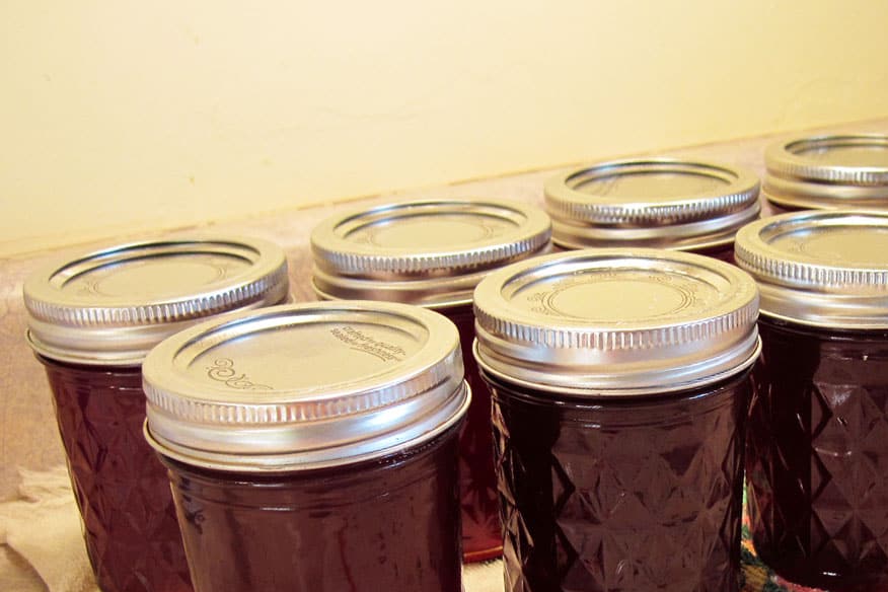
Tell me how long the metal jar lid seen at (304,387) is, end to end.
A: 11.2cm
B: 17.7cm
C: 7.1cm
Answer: C
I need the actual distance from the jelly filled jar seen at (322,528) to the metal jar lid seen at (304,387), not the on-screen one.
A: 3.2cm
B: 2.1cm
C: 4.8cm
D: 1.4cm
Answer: A
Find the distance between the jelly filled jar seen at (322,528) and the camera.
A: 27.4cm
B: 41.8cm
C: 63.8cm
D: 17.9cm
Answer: B
